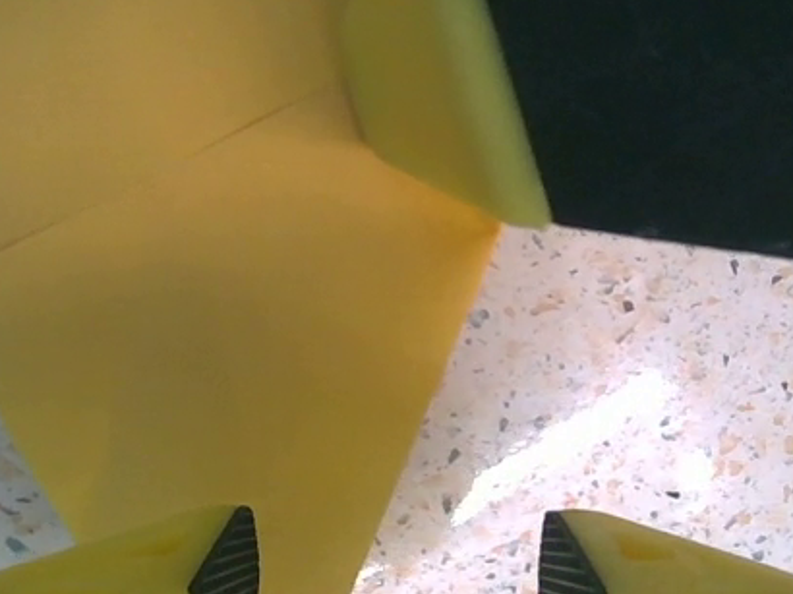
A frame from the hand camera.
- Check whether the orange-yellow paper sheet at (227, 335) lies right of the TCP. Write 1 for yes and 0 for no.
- 0
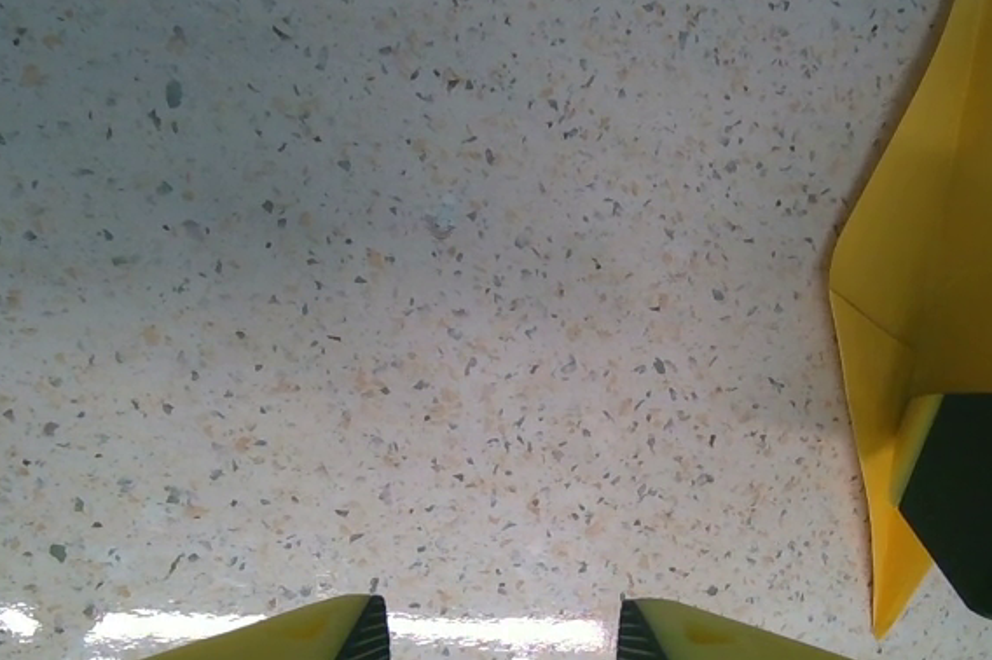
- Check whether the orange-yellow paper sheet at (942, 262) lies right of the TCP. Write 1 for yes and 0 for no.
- 1
